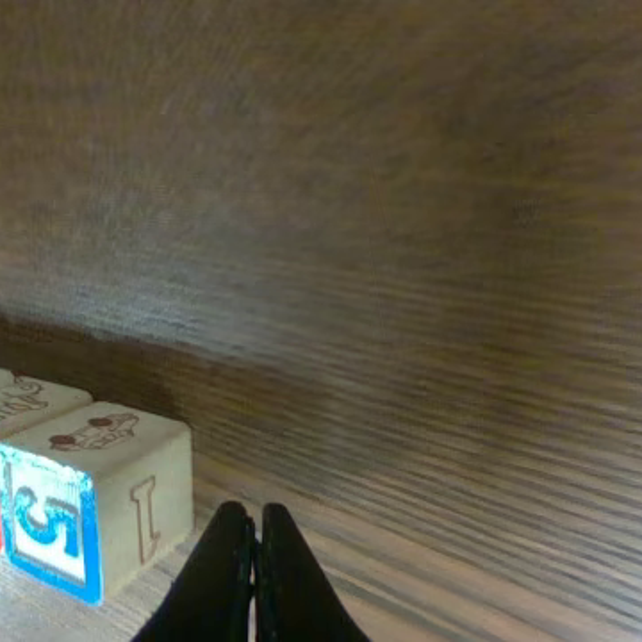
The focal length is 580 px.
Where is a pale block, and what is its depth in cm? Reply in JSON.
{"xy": [95, 469], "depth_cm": 10.8}
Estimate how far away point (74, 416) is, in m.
0.134
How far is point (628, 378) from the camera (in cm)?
8.7
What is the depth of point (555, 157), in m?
0.087
